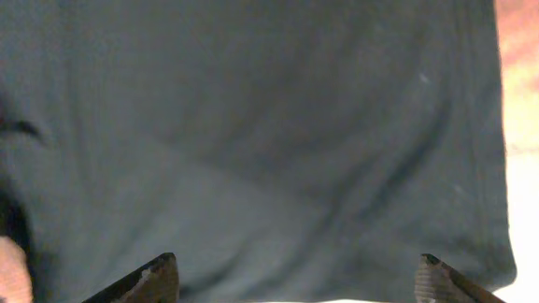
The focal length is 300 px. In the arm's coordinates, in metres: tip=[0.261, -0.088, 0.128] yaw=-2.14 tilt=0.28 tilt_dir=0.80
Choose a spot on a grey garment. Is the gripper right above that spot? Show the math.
Grey garment: at (271, 131)
Spot straight below the gripper: (350, 148)
Offset right in the picture ≈ -0.061 m
Offset up in the picture ≈ 0.007 m
Picture right, in the arm's axes = (cos(yaw), sin(yaw)) = (cos(-2.14), sin(-2.14)) = (-0.539, -0.842)
Picture up, in the arm's axes = (-sin(yaw), cos(yaw)) = (0.842, -0.539)
Move = offset right × picture right + offset up × picture up = -0.061 × (-0.539, -0.842) + 0.007 × (0.842, -0.539) = (0.039, 0.048) m
New position = tip + move = (0.261, -0.088) + (0.039, 0.048) = (0.300, -0.040) m
Length of the move = √(0.039² + 0.048²) = 0.062 m
Lined up (within 0.02 m)? 0.062 ≥ 0.02, so no
